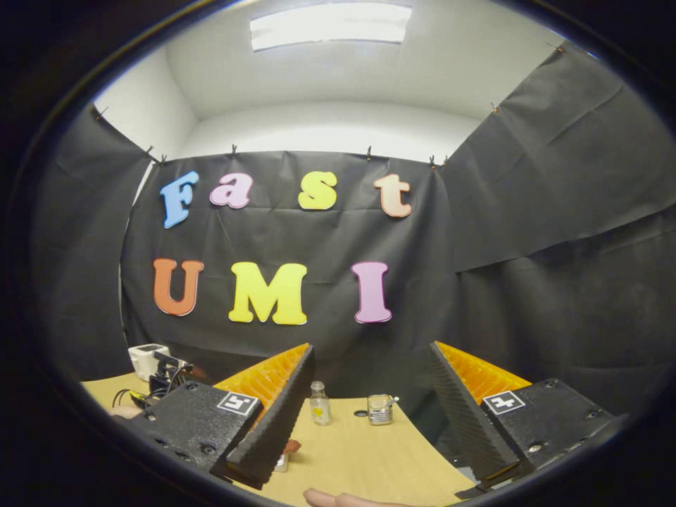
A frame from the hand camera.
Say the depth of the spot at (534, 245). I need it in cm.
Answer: 53.3 cm
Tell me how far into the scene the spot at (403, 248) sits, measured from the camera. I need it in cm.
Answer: 104.0 cm
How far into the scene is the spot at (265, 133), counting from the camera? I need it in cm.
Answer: 139.1 cm
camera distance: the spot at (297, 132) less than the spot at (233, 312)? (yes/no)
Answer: No
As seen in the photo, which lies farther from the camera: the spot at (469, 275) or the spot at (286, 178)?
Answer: The spot at (286, 178)
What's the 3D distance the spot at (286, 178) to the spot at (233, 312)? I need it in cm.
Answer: 81.4 cm
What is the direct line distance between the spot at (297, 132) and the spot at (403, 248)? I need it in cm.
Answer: 119.6 cm
